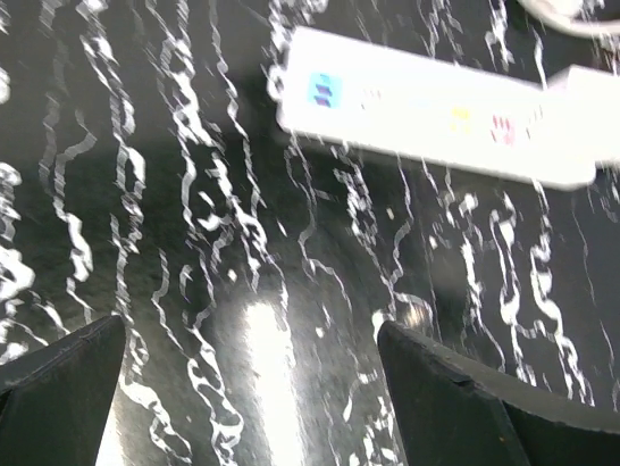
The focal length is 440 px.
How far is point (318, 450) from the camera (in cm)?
37.9
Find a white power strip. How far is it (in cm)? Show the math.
Location: (355, 93)
Edge pixels: (444, 163), (458, 66)
Size in the image = sqrt((458 - 444)**2 + (163 - 66)**2) = 98 px
True size ~ 8.4 cm
Distance = focal length * true size / size in the image = 440 * 8.4 / 98 = 37.7 cm
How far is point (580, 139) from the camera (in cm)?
34.2
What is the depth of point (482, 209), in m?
0.420
